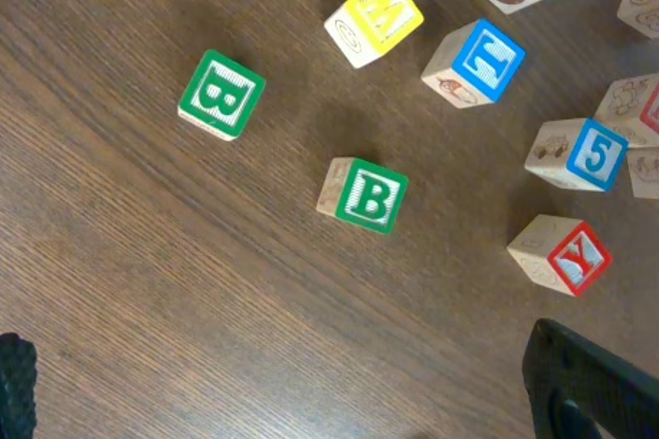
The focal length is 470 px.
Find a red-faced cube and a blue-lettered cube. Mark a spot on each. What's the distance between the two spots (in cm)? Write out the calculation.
Red-faced cube: at (557, 249), depth: about 24.1 cm
Blue-lettered cube: at (476, 59), depth: about 22.5 cm
Offset in the image plane: about 10.6 cm
Depth offset = 24.1 - 22.5 = 1.6 cm
Straight-line distance = sqrt(offset in the image plane^2 + depth offset^2) = sqrt(10.6^2 + 1.6^2) = 10.7 cm
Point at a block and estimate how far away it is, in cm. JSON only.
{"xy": [377, 17], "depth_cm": 21.6}
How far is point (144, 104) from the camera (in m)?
0.229
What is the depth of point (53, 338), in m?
0.228
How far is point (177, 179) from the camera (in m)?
0.234
